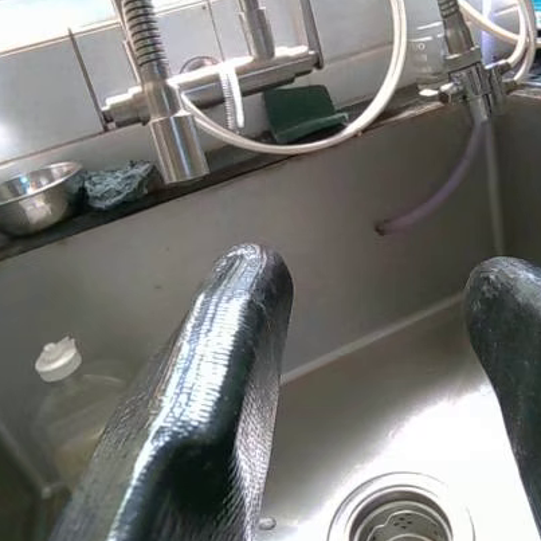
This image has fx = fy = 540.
1. If the robot picked up the bottle and carried it over to the steel bowl at (32, 202), would it move up or down in the image? Return JSON.
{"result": "up"}
2. To be placed on the green sponge, does the drain have to go down or up in the frame? Return JSON.
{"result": "up"}
3. Going by the photo, to move the steel bowl at (32, 202) to where the drain is, would you go right or left? Return JSON.
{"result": "right"}
